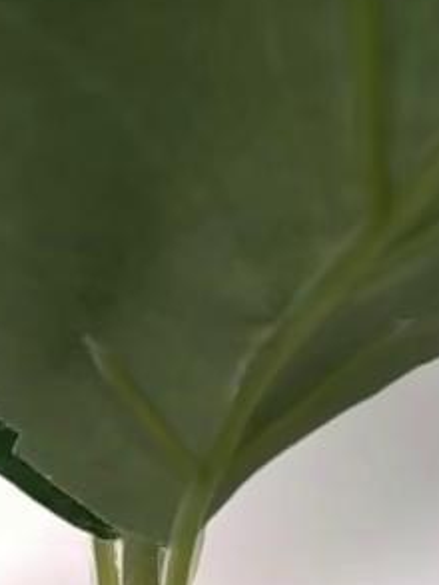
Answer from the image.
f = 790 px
<question>Depth reading at the surface at 344,432, in metres?</question>
<answer>0.296 meters</answer>
<question>how far away is the surface at 254,504 from the camera in this shot
Report lengths in metres.</question>
<answer>0.292 meters</answer>
<question>Is the surface at 340,562 less than 0.1 meters out from the lens? Write 1 for yes and 0 for no.</question>
<answer>0</answer>
<question>what depth is the surface at 312,438 at
Report lengths in metres.</question>
<answer>0.296 meters</answer>
<question>the depth at the surface at 278,534, in metres?</question>
<answer>0.290 meters</answer>
